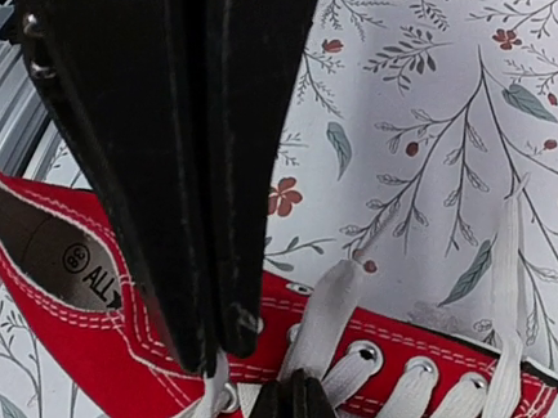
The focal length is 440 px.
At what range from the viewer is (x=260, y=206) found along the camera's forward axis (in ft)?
0.210

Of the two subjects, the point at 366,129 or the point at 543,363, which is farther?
the point at 366,129

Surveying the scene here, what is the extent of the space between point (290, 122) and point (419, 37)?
93mm

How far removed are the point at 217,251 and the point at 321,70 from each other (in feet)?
0.599

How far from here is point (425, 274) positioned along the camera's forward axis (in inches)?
6.56

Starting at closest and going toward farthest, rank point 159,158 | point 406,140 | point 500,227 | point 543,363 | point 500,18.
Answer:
point 159,158 → point 543,363 → point 500,227 → point 406,140 → point 500,18

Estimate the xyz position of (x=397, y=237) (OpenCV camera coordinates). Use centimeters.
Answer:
(4.8, 1.2, 17.6)

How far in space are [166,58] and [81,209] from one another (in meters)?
0.085

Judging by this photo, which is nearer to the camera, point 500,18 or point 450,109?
point 450,109

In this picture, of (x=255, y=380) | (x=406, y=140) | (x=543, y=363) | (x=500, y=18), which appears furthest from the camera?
(x=500, y=18)

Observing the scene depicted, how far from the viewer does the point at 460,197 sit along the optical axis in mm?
180

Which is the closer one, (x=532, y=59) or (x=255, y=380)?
(x=255, y=380)

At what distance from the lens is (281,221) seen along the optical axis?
0.187m

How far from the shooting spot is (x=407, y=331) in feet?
0.384

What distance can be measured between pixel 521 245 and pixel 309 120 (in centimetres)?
11.4

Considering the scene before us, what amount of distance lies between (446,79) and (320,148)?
7.9 centimetres

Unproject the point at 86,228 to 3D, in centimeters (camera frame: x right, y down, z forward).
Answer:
(-5.5, 0.6, 11.9)

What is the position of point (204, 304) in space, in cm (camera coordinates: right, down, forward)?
(-1.1, 1.5, 6.5)

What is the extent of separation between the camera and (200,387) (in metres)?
0.105

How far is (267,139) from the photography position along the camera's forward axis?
0.201 ft

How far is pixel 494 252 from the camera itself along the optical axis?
166mm

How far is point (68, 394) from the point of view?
0.162 m

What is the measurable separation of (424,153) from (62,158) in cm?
18.8
